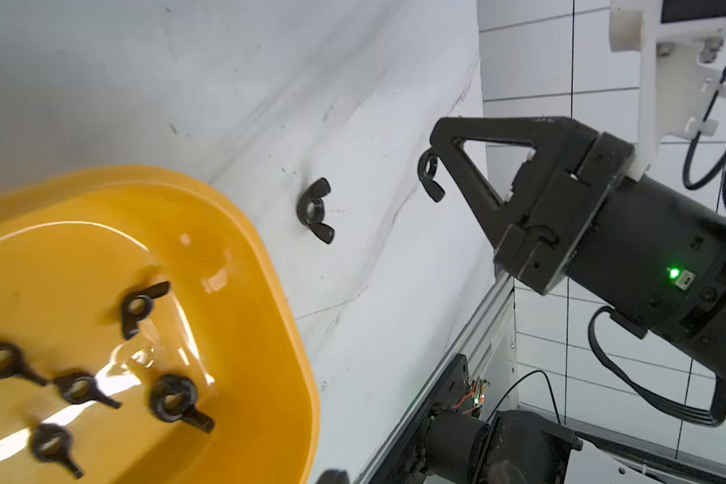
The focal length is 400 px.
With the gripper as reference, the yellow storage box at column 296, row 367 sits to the left.
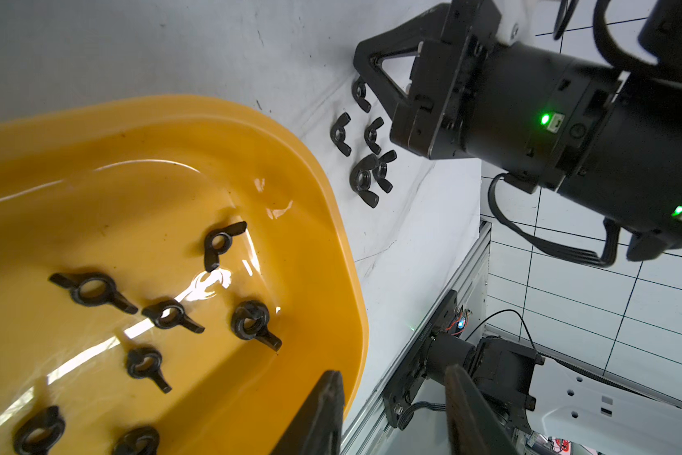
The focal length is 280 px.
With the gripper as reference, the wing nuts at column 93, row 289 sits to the left.
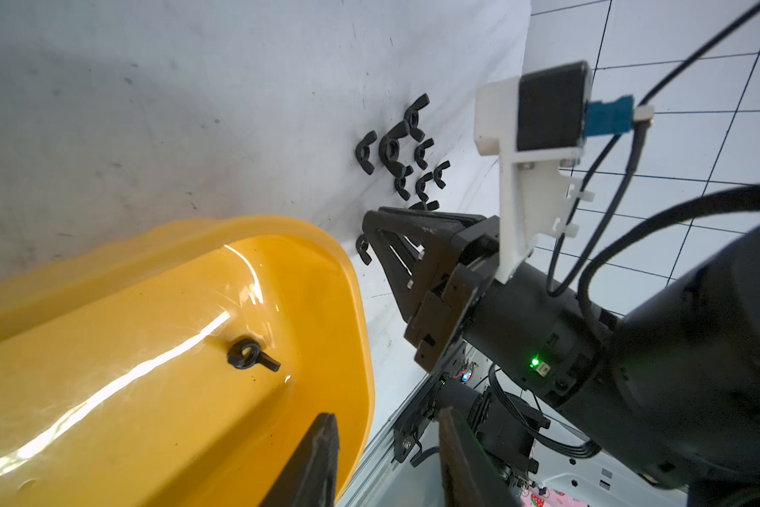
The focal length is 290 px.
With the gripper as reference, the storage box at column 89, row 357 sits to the left.
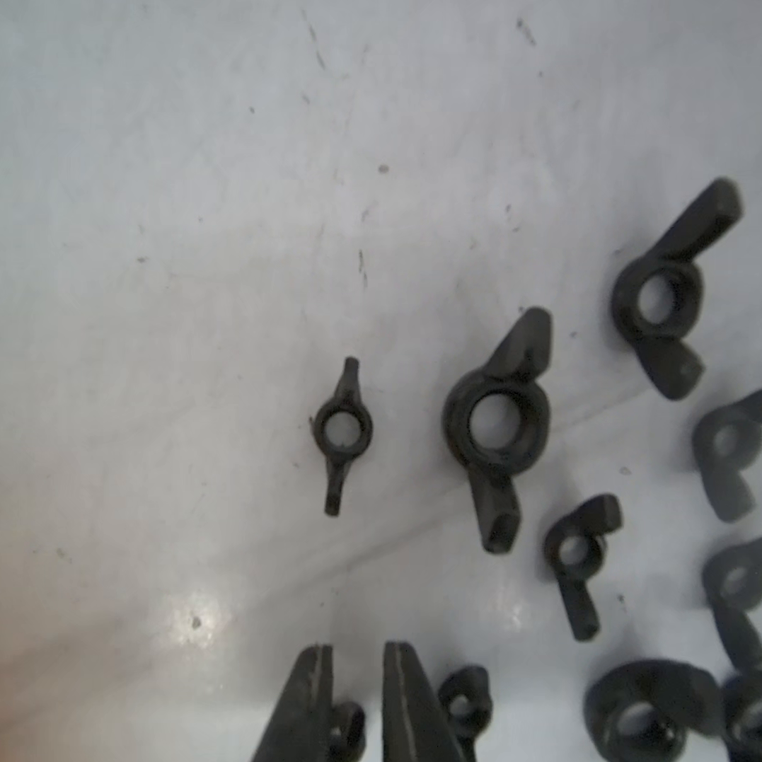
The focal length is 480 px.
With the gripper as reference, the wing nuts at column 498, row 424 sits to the right.
